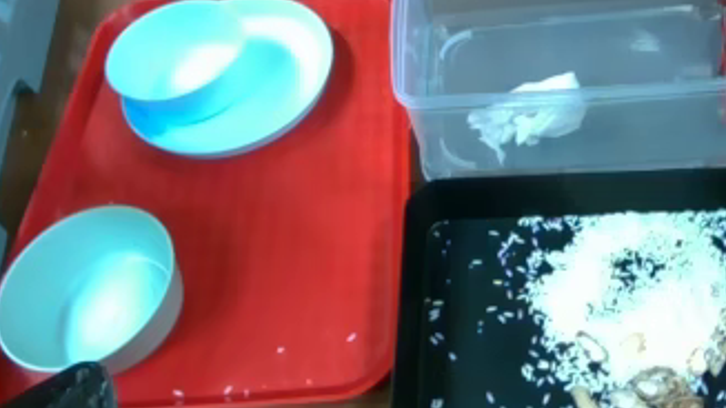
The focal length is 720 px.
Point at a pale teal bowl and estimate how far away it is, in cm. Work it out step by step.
Pixel: (92, 289)
Endpoints: (1, 289), (180, 289)
Apparent size = 180 - 1 = 179 px
True size ≈ 11.6 cm
Depth = focal length × true size / apparent size = 720 × 11.6 / 179 = 46.7 cm
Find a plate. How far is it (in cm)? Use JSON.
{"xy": [287, 49], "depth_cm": 62.6}
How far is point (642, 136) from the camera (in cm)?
51.3
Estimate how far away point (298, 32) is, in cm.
63.4
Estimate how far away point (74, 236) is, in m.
0.49
